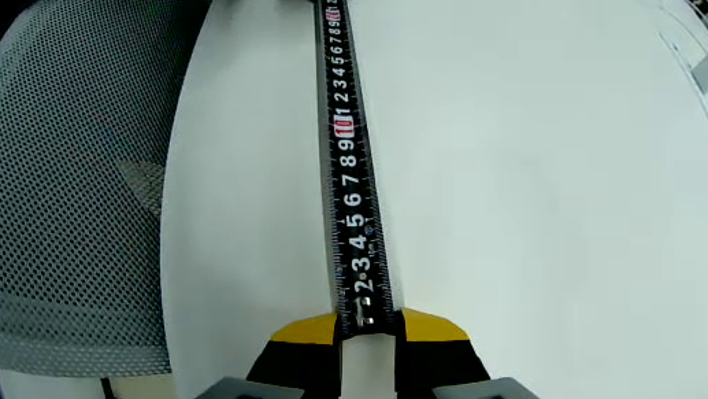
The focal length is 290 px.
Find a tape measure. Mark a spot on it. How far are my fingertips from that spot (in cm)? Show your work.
Where the fingertips would meet: at (377, 301), depth: about 12.5 cm
Tape measure: at (354, 221), depth: about 12.8 cm
Ahead = object depth - fingertip depth = 12.8 - 12.5 = 0.3 cm
Right of the fingertips: about -1.1 cm
Down from the fingertips: about -3.8 cm
Straight-line distance = sqrt(ahead^2 + right^2 + down^2) = sqrt(0.3^2 + (-1.1)^2 + (-3.8)^2) = 4.0 cm
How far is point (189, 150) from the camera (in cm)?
15.8
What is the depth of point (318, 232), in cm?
13.9
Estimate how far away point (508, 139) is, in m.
0.152
